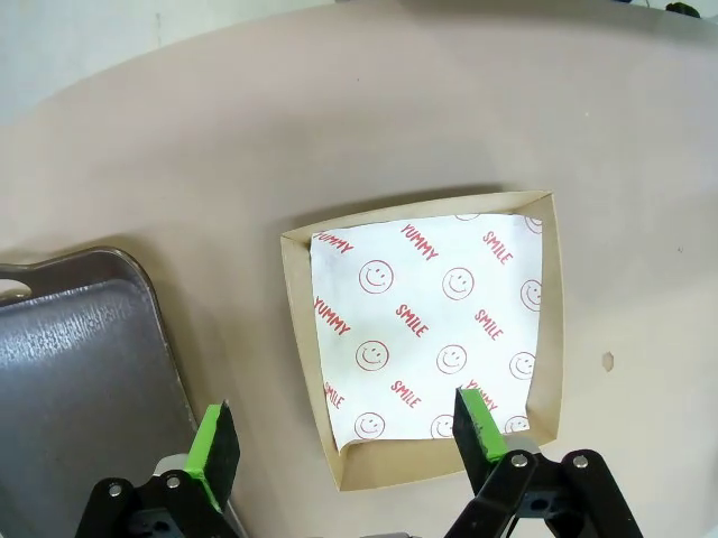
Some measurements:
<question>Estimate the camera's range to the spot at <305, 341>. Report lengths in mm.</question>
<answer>202 mm from the camera.</answer>
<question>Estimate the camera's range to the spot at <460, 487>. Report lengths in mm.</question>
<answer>243 mm from the camera.</answer>
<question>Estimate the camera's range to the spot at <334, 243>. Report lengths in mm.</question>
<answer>207 mm from the camera.</answer>
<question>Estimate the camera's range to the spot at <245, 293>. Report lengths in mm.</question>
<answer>212 mm from the camera.</answer>
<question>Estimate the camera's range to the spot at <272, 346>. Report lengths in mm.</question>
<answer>218 mm from the camera.</answer>
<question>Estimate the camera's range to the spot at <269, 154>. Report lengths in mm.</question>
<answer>200 mm from the camera.</answer>
